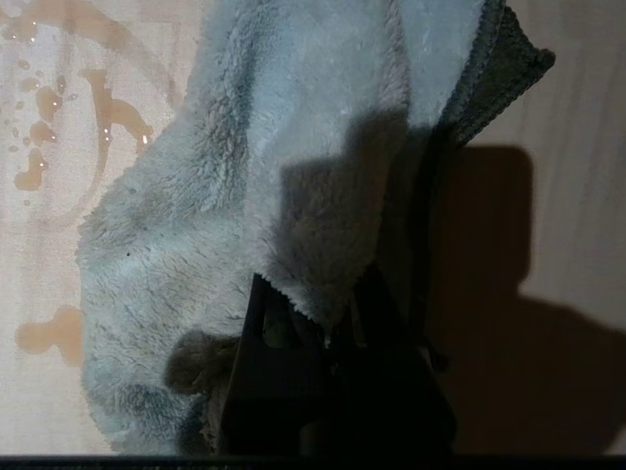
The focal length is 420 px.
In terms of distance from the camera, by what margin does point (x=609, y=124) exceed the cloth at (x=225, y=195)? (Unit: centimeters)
2.1 cm.
